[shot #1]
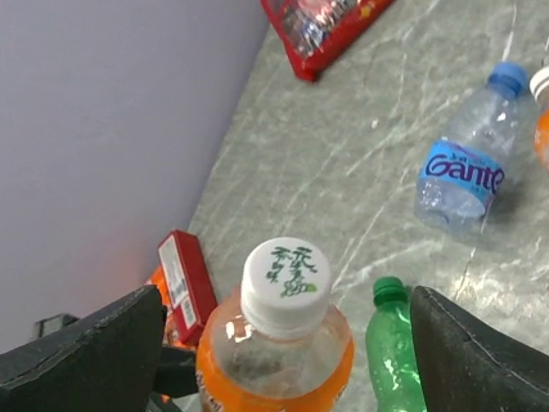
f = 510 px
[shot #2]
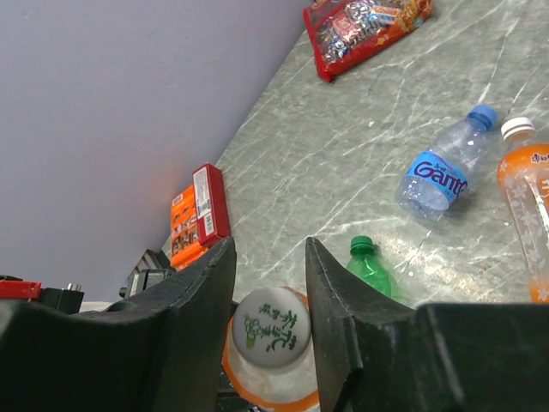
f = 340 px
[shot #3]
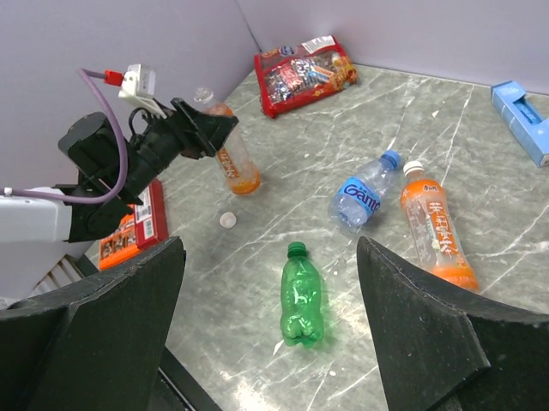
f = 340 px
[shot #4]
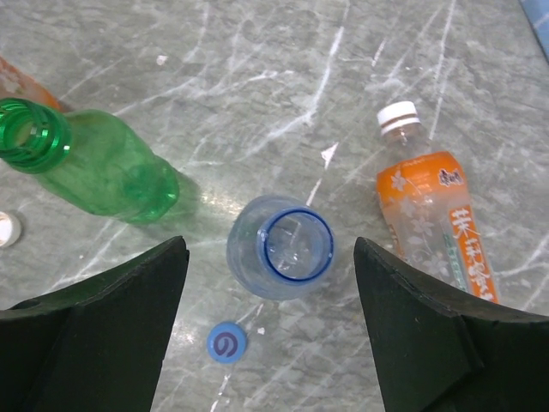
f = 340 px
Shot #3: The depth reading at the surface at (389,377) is 0.103 m.
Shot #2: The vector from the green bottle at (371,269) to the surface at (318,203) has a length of 0.165 m.
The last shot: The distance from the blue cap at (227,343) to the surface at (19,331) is 0.234 m.
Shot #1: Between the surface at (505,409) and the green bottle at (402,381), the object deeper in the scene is the green bottle at (402,381).
